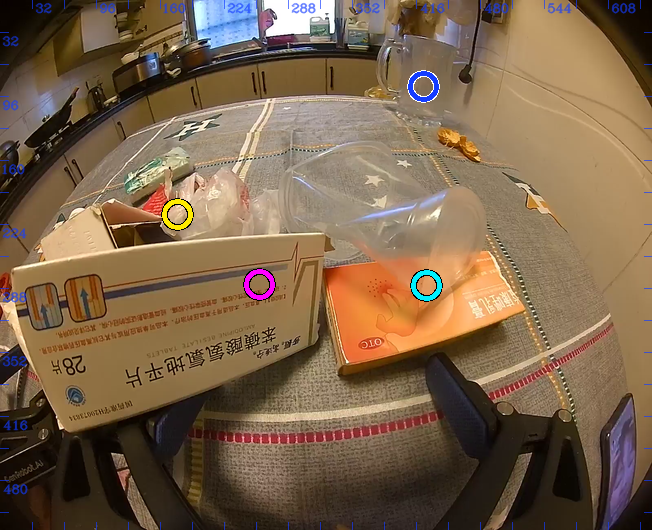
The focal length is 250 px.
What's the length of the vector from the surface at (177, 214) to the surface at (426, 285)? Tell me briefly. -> Looks like 5.4 inches.
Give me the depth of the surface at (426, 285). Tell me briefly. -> Depth: 3.8 inches.
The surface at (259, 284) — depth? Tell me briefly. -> Estimated at 3.3 inches.
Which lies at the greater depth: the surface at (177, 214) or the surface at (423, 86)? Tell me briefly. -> the surface at (423, 86)
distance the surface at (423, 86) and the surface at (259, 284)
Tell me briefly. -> Roughly 15.7 inches.
